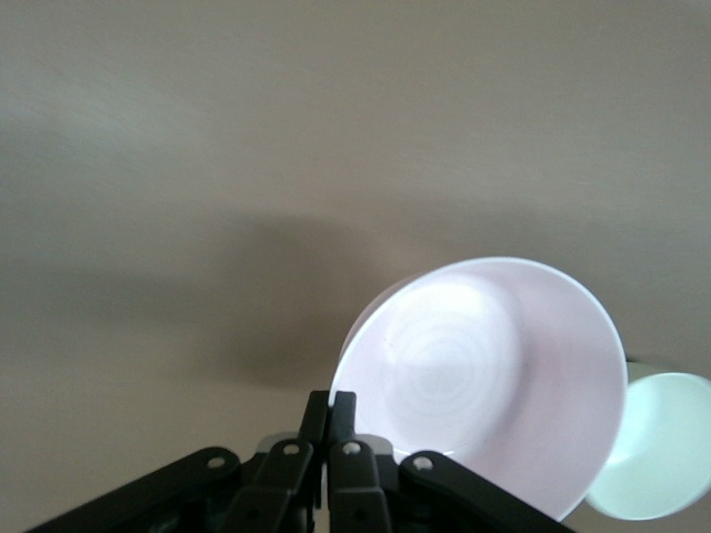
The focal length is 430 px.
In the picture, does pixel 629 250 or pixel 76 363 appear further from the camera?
pixel 629 250

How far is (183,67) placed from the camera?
25.7 centimetres

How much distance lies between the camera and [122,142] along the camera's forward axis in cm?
26.2

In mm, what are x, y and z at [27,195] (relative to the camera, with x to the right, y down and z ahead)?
(-203, -46, 262)

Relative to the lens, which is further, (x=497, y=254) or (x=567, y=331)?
(x=497, y=254)

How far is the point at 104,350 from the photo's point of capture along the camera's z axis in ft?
0.94

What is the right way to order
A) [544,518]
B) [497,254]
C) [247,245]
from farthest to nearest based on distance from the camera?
[497,254] > [247,245] > [544,518]

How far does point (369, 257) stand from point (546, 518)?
0.699 ft

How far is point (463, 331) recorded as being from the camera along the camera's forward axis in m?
0.21

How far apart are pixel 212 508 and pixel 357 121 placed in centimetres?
23.1

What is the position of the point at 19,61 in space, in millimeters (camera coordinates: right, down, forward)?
(-196, -121, 247)

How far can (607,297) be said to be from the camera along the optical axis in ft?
1.05

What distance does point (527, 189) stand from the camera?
0.30 m

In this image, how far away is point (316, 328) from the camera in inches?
11.76

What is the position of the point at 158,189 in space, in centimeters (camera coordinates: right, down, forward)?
(-12.6, -5.2, 27.0)

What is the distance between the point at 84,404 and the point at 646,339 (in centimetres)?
41.5

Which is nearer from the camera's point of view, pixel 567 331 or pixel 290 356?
pixel 567 331

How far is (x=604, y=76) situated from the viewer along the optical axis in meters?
0.29

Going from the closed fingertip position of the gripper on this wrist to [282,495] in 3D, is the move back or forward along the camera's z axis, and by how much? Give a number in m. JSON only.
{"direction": "back", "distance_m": 0.070}

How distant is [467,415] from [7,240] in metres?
0.29

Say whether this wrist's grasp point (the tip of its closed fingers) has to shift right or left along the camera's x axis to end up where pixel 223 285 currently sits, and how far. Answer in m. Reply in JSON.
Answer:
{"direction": "left", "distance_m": 0.080}

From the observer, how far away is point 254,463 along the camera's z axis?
0.12m

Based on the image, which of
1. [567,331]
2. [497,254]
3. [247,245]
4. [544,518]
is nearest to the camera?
[544,518]

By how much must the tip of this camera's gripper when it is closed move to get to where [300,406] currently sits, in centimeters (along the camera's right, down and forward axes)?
(-3.2, 3.6, 14.6)

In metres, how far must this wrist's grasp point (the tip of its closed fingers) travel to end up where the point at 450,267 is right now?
0.08

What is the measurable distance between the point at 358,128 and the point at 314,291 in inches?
4.37

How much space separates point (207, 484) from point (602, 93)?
0.32 m
